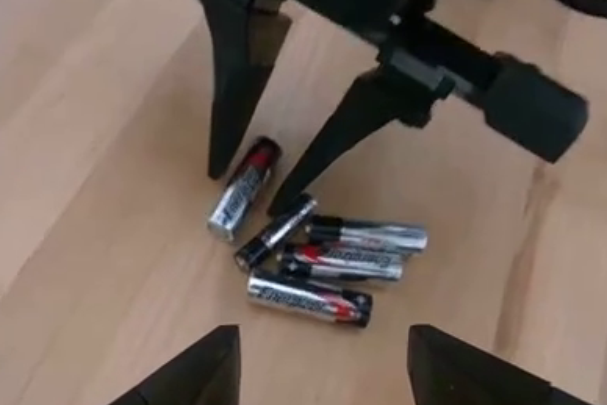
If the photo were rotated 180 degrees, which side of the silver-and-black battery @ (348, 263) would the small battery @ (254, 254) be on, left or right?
right
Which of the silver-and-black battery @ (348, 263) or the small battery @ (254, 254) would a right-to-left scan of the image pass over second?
the small battery
